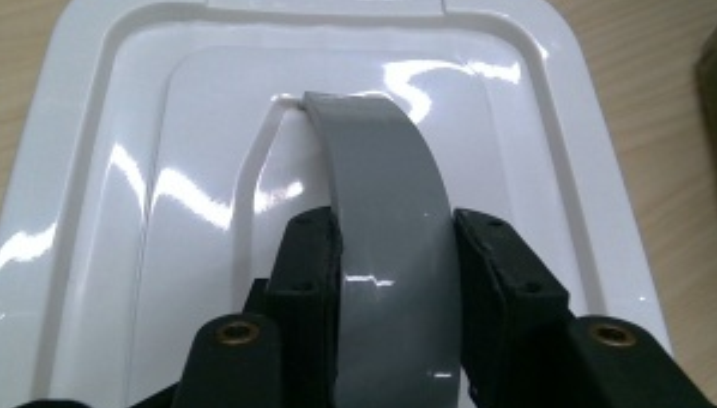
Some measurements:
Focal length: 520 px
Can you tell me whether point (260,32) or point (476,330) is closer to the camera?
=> Point (476,330).
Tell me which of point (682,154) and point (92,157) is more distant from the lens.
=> Point (682,154).
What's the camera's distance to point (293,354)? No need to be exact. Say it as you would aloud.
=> Seventy-five millimetres.
